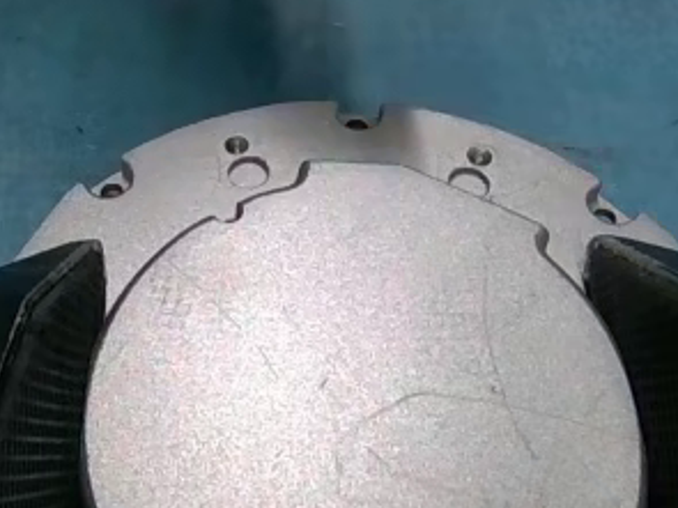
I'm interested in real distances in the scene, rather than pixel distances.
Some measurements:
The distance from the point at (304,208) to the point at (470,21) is 89 mm.
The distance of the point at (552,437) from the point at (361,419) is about 17 mm.
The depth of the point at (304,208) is 97 mm.
